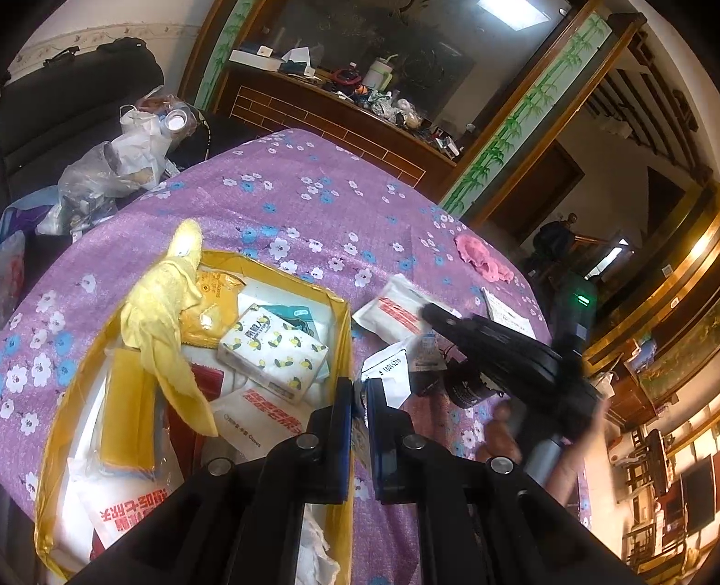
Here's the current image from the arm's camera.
Of the surface at (571, 430) and the surface at (292, 188), the camera is closer to the surface at (571, 430).
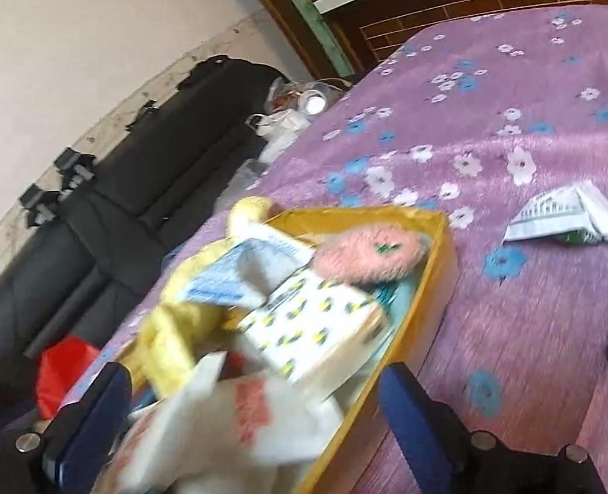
Of the surface at (268, 235) and the surface at (125, 450), the camera is closer to the surface at (125, 450).
